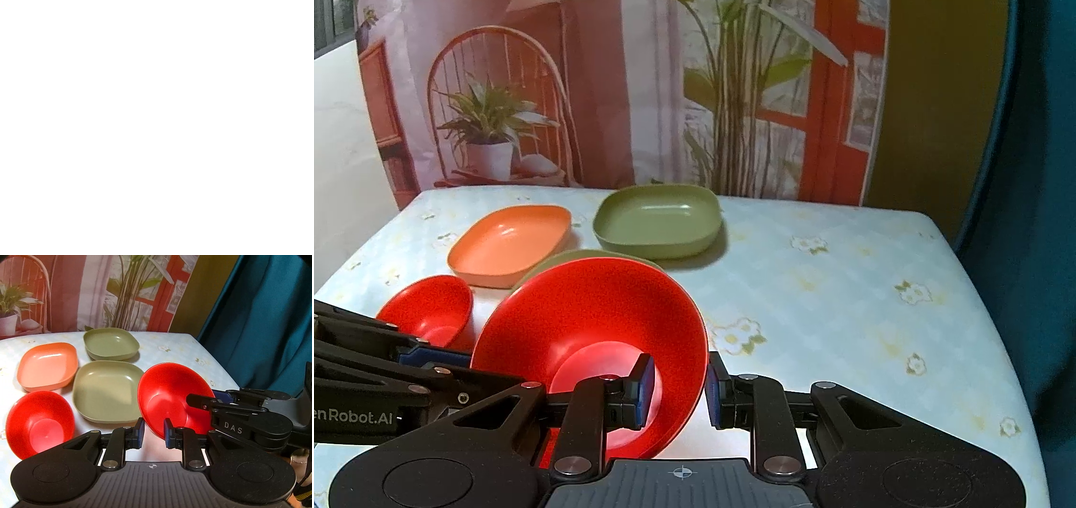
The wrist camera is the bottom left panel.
Operator: Measure the straight-line distance from the orange plate seen at (47, 366) to the smaller green plate seen at (111, 344). Reply in plain English.
Robot: They're about 176mm apart.
Operator: Taking 140mm as the threshold, is the teal curtain seen at (263, 323) beyond it from the camera?
Robot: Yep.
Operator: Could you check which is nearer to the camera, the red bowl seen at (171, 395) or the orange plate seen at (47, 366)? Reply in plain English.
Robot: The red bowl is closest.
Operator: Is the smaller green plate seen at (111, 344) farther from the camera than the large green plate seen at (107, 391), or is it the other way around? Reply in plain English.
Robot: The smaller green plate is further.
